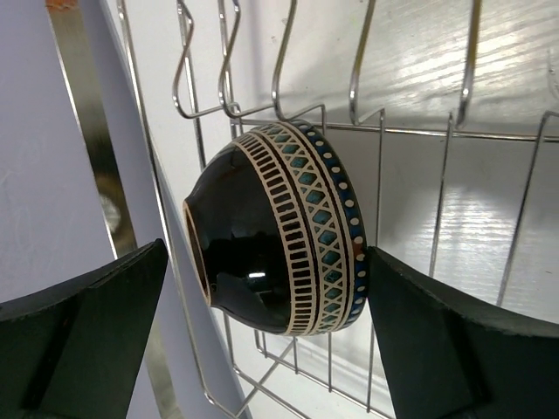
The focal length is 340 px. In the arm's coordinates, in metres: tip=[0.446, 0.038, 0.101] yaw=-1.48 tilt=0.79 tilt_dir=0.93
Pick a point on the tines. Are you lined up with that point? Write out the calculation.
Tines: pixel (379, 175)
Where the gripper would land, going straight down: (264, 252)
Offset right in the image ≈ 0.014 m
Offset up in the image ≈ 0.017 m
Image right, in the arm's axes = (cos(yaw), sin(yaw)) = (cos(-1.48), sin(-1.48)) = (0.091, -0.996)
Image up, in the arm's axes = (-sin(yaw), cos(yaw)) = (0.996, 0.091)
Move = offset right * image right + offset up * image up = 0.014 * (0.091, -0.996) + 0.017 * (0.996, 0.091) = (0.018, -0.012) m
New position = tip + move = (0.446, 0.038) + (0.018, -0.012) = (0.464, 0.026) m
Distance to move = sqrt(0.018^2 + (-0.012)^2) = 0.022 m
Lined up (within 0.02 m)? 0.022 >= 0.02, so no
